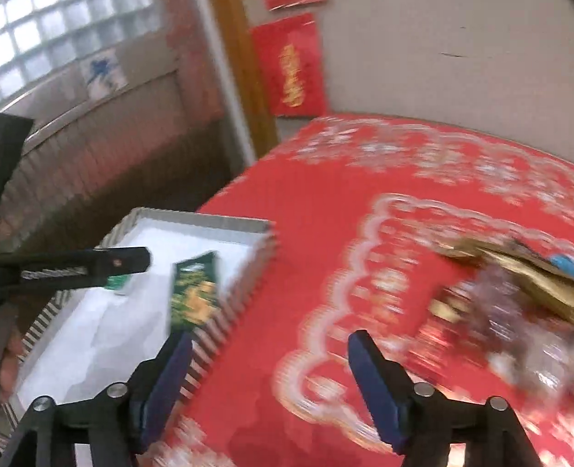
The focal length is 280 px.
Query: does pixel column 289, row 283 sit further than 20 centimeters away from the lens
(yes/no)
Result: yes
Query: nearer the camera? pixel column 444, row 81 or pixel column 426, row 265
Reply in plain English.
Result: When pixel column 444, row 81 and pixel column 426, row 265 are compared by distance to the camera, the closer is pixel column 426, row 265.
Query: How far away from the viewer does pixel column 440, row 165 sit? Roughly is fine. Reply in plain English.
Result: The distance between the camera and pixel column 440, row 165 comes out to 38 centimeters.
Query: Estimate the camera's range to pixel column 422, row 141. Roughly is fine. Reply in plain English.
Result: Pixel column 422, row 141 lies at roughly 45 centimeters from the camera.
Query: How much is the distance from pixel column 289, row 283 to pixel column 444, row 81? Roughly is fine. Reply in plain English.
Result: A straight line from pixel column 289, row 283 to pixel column 444, row 81 would be 53 centimeters long.
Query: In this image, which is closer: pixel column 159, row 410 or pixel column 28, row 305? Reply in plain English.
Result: Looking at pixel column 159, row 410 and pixel column 28, row 305, the camera sits closer to pixel column 159, row 410.
